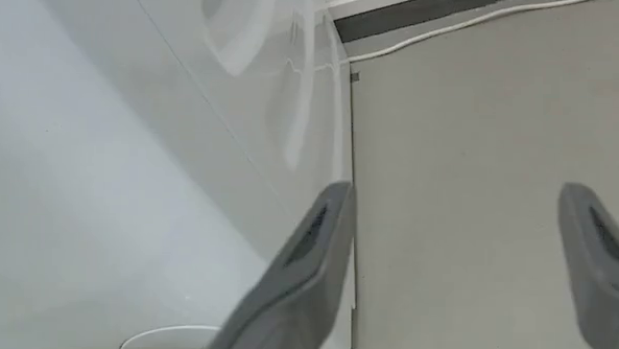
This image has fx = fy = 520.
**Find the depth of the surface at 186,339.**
Around 44.6 cm.

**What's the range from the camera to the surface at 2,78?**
Around 27.9 cm.

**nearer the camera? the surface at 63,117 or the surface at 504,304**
The surface at 63,117.

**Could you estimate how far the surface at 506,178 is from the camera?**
Around 58.6 cm.

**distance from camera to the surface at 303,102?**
Around 56.5 cm.

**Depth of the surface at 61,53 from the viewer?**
Around 26.7 cm.

